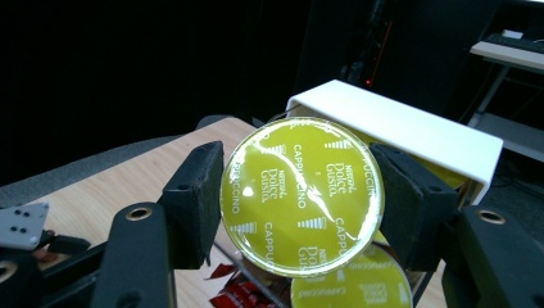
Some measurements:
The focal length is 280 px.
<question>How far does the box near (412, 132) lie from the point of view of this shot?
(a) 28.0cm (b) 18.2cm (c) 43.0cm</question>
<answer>(b) 18.2cm</answer>
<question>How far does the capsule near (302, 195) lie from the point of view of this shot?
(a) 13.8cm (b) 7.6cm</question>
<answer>(b) 7.6cm</answer>
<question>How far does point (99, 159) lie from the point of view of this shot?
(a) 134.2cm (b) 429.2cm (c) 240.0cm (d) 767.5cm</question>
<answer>(a) 134.2cm</answer>
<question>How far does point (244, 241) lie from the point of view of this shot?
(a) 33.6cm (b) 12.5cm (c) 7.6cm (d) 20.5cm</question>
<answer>(c) 7.6cm</answer>
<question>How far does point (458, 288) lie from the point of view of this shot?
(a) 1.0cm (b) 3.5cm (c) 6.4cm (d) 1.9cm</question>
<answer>(c) 6.4cm</answer>
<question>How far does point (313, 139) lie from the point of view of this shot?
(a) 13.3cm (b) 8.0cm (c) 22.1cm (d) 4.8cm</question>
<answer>(b) 8.0cm</answer>
